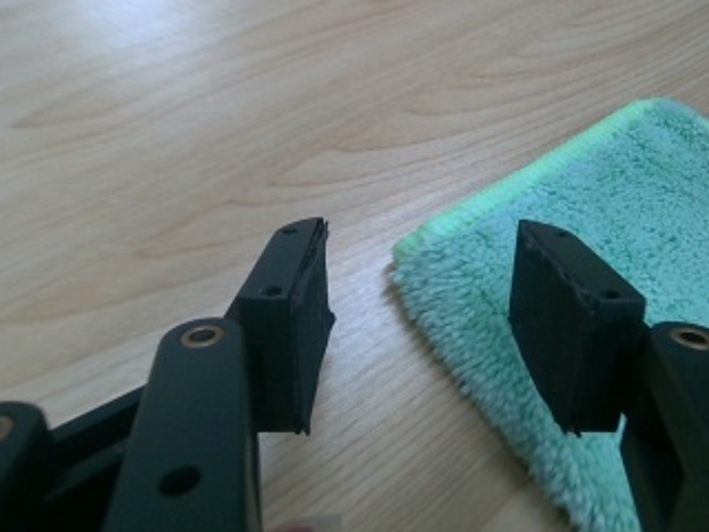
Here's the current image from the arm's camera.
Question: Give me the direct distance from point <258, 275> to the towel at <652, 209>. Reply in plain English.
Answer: Roughly 128 mm in a straight line.

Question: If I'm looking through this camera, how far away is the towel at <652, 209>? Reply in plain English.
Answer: Around 145 mm.

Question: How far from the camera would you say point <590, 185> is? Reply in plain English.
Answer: Looks like 147 mm.

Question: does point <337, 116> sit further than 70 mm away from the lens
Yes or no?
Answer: Yes.

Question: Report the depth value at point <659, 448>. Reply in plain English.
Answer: Looks like 62 mm.

